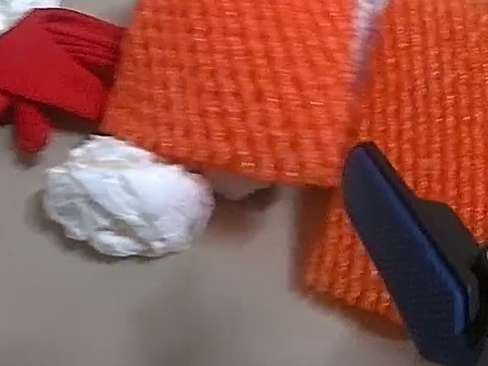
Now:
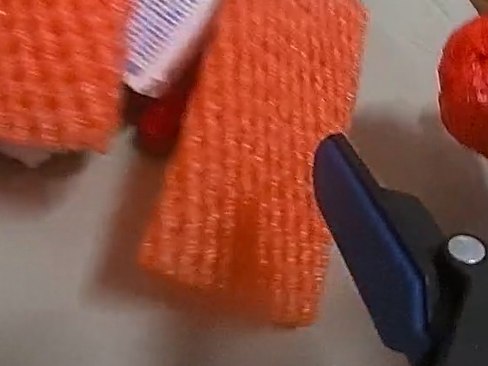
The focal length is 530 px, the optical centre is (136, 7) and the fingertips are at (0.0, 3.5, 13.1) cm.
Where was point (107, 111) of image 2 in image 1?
[337, 153]
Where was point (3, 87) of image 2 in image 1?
[248, 131]
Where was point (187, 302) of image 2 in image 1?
[356, 322]
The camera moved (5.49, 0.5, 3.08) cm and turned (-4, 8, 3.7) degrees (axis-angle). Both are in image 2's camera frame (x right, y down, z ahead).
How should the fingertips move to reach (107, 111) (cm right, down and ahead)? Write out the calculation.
Match in image 1: (337, 153)
Lens distortion: too large to triangulate
Estimated depth ≈ 14.7 cm
Right of the camera = (x - centre x) × depth / focal length = (107 - 136) × 14.7 / 530 = -0.8 cm
Down from the camera = (y - centre y) × depth / focal length = (111 - 7) × 14.7 / 530 = 2.9 cm
Offset = (right, down, depth) - fingertips = (-0.8, 2.9, 14.7) - (0.0, 3.5, 13.1) = (-0.8, -0.6, 1.6) cm
Between the fingers? no
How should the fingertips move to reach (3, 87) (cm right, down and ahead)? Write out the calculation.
Match in image 1: (248, 131)
Lens distortion: small
Without the rotation = (248, 131) rotated by (4, -8, -3.7) degrees = (178, 86)
Disparity in x = 178 - 3 = 175 px
Pixels from centre = 178 - 136 = 42 px
Depth = (focal length × move right - pixels from centre × move ahead) / disparity = (530 × 5.49 - 42 × 3.08) / 175 = (2909.7 - 129.36) / 175 = 2780.34 / 175 = 15.9 cm
Right of the camera = (x - centre x) × depth / focal length = (3 - 136) × 15.9 / 530 = -4.0 cm
Down from the camera = (y - centre y) × depth / focal length = (87 - 7) × 15.9 / 530 = 2.4 cm
Offset = (right, down, depth) - fingertips = (-4.0, 2.4, 15.9) - (0.0, 3.5, 13.1) = (-4.0, -1.1, 2.8) cm
Between the fingers? no
